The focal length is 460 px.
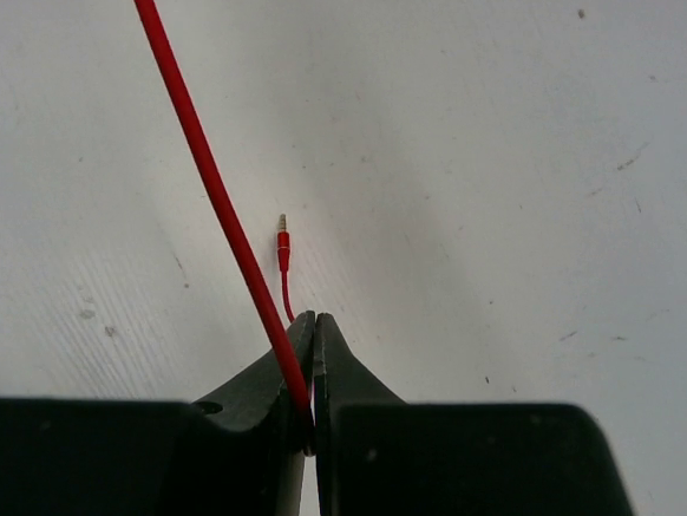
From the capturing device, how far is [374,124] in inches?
11.60

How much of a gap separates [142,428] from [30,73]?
0.288 meters

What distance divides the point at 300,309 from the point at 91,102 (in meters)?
0.166

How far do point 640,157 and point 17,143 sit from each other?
40.7 centimetres

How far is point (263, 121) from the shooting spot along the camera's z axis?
10.94 inches

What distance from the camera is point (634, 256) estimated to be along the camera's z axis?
13.37 inches

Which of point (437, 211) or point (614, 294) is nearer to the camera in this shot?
point (437, 211)

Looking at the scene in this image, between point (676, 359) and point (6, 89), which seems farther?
point (676, 359)

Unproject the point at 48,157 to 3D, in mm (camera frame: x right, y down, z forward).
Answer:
(-161, -55, 248)

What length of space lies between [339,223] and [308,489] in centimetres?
20.9

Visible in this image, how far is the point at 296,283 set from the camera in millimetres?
279

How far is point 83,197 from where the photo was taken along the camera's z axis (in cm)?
25.2

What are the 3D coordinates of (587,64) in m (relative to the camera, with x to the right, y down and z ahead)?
(0.174, -0.138, 0.335)

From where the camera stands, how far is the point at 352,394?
84 mm

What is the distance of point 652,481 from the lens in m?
0.337

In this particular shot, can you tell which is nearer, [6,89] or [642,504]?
[6,89]

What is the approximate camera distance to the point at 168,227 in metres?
0.262
